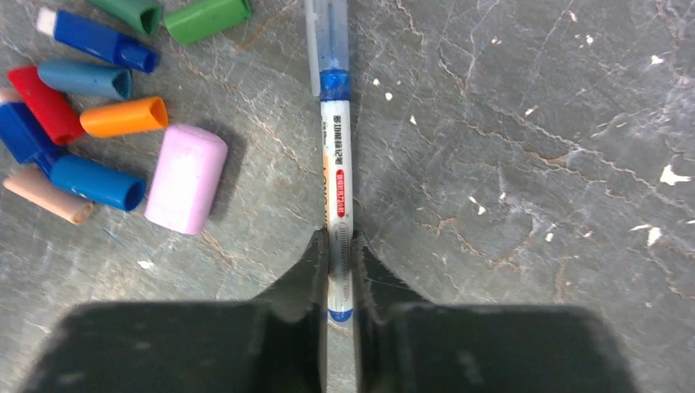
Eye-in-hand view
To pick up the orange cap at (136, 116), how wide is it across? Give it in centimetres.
approx. 1.2cm
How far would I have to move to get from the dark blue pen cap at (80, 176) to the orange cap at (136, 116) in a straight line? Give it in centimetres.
approx. 3.4cm
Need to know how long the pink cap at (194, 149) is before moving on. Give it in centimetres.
approx. 4.1cm
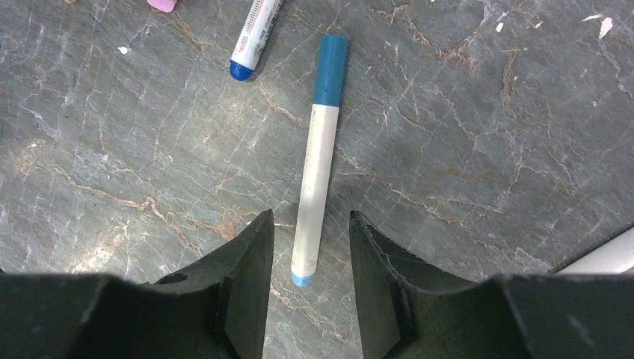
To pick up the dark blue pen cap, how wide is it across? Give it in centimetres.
approx. 1.2cm
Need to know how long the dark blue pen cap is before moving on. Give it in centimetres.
approx. 3.0cm
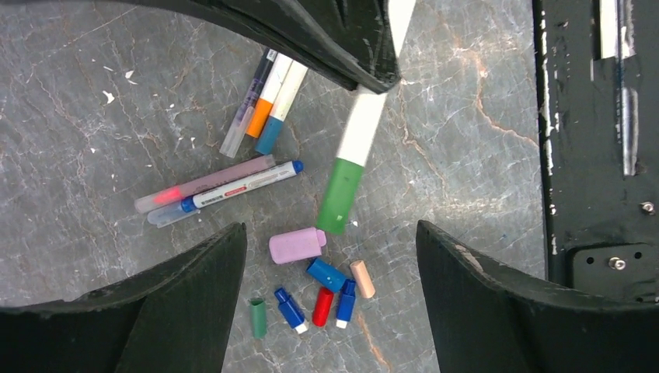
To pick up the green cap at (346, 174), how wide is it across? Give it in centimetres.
approx. 1.2cm
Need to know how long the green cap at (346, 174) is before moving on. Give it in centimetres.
approx. 2.9cm
